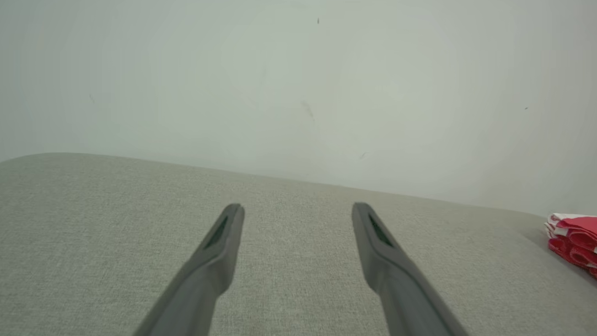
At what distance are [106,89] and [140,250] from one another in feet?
1.319

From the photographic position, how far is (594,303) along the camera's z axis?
0.273m

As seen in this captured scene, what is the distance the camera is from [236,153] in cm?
54.8

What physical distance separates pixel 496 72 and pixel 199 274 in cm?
65.1

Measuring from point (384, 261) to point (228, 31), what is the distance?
0.485m

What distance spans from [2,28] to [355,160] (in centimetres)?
68.1

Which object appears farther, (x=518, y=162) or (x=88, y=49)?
(x=518, y=162)

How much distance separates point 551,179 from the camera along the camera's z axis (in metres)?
0.640

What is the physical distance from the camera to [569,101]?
564mm

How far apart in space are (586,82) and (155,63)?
854mm

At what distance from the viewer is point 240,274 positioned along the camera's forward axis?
22.1cm

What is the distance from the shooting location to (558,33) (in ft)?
1.663

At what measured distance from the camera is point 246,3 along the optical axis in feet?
1.458

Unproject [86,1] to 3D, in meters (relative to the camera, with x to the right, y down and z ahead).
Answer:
(-0.347, -0.273, 0.424)

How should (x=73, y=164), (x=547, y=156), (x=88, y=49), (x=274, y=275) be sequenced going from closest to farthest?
(x=274, y=275) → (x=73, y=164) → (x=88, y=49) → (x=547, y=156)

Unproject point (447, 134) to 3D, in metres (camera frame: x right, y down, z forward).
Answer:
(0.313, -0.069, 0.570)

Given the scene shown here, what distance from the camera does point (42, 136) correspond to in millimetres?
507

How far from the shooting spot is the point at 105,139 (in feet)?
1.710

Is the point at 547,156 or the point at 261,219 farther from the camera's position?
the point at 547,156

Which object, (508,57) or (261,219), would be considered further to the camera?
(508,57)

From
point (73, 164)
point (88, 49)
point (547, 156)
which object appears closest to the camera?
point (73, 164)

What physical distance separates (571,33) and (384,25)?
0.377 meters

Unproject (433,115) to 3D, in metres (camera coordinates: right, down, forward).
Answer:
(0.271, -0.106, 0.547)
